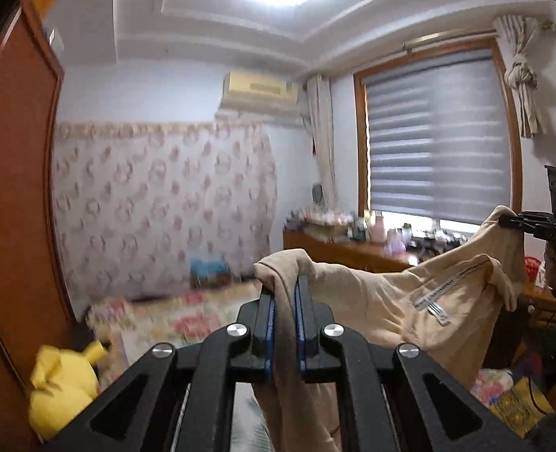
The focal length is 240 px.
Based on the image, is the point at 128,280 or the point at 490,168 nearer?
the point at 490,168

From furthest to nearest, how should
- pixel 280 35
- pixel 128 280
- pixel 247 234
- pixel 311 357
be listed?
pixel 247 234, pixel 128 280, pixel 280 35, pixel 311 357

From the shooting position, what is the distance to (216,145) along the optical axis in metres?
2.147

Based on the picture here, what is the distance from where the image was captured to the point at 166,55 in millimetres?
1677

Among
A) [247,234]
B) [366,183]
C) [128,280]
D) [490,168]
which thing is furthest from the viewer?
[247,234]

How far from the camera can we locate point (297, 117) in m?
2.507

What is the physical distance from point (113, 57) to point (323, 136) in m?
2.252

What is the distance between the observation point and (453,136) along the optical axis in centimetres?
138.8

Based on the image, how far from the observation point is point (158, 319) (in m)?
1.220

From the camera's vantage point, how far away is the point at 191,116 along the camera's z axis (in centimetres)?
198.3

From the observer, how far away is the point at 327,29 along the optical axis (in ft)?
4.981

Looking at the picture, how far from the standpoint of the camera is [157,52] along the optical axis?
1.595 m

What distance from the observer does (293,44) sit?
1790mm

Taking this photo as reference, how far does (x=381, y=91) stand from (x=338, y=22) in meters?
0.775

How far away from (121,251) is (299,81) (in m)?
2.516

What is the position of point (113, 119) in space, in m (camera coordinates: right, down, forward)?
(-1.442, -0.908, 1.601)

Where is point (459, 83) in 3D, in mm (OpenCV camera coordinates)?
(1370, -1076, 1206)

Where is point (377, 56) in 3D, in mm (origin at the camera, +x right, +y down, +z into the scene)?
(909, -1568, 1705)

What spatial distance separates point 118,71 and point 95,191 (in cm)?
112.6

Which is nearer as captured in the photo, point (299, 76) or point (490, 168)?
point (490, 168)

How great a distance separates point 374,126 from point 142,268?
2500mm

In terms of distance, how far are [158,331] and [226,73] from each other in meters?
2.275

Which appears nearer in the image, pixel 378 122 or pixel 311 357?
pixel 311 357
